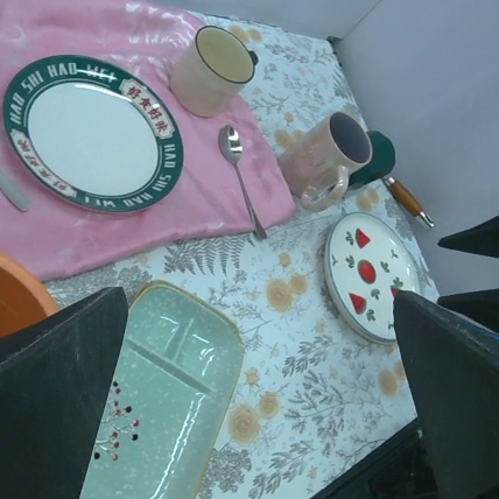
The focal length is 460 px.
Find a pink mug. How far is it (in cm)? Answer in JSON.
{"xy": [316, 167], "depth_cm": 64.0}
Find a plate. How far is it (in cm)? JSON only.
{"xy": [93, 134], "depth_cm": 51.7}
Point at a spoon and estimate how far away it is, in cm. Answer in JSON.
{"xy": [231, 147], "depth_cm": 63.2}
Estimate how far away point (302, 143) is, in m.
0.652
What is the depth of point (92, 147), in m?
0.511
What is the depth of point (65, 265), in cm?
44.5
